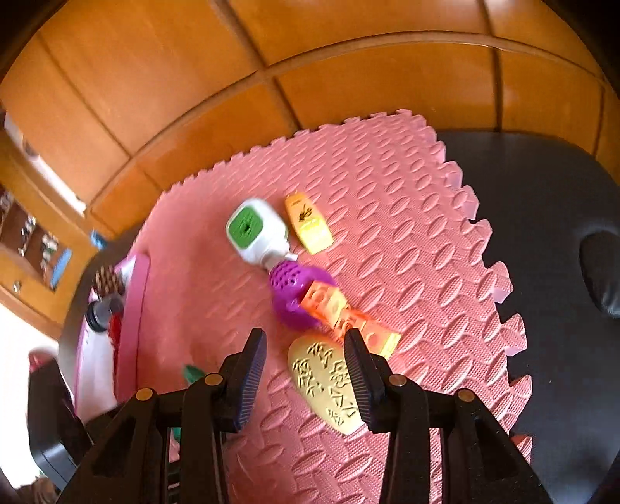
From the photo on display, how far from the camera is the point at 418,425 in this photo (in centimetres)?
5.3

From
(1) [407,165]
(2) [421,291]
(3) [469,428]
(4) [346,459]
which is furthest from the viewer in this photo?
(1) [407,165]

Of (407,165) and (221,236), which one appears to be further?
(221,236)

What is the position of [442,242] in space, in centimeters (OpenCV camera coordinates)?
(11.7, -2.4, 17.8)

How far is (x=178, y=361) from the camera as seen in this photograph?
0.216 meters

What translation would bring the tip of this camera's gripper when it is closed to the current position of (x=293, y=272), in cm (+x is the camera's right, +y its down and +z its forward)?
(-1.0, -3.5, 3.7)

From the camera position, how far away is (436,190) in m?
0.206

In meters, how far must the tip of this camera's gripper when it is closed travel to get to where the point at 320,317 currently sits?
0.026

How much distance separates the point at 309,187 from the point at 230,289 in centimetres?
15.1

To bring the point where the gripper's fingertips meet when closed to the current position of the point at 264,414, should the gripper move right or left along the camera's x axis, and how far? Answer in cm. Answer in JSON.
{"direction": "left", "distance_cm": 3.3}

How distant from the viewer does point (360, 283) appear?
0.189 m

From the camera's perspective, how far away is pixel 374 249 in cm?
20.0

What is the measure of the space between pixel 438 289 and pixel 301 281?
10.4cm

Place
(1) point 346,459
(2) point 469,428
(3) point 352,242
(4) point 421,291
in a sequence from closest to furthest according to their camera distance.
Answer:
(2) point 469,428
(1) point 346,459
(4) point 421,291
(3) point 352,242

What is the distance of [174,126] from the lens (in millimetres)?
362

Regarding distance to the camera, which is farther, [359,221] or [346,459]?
[359,221]

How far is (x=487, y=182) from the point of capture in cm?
19.5

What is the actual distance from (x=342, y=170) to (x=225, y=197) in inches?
7.26

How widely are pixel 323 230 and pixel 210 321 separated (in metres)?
0.144

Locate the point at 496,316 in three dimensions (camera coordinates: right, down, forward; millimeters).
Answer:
(139, 34, 129)

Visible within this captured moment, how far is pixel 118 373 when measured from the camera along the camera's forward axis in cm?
19.3

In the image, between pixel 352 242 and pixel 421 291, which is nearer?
pixel 421 291

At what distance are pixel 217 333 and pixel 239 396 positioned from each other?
0.159 meters

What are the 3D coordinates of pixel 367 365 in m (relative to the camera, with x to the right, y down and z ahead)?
(0.025, 0.037, 0.087)

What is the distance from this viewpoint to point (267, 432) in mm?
149

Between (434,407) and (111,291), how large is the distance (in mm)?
428

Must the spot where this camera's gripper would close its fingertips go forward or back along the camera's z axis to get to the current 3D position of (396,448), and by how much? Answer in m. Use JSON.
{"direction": "back", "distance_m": 0.083}
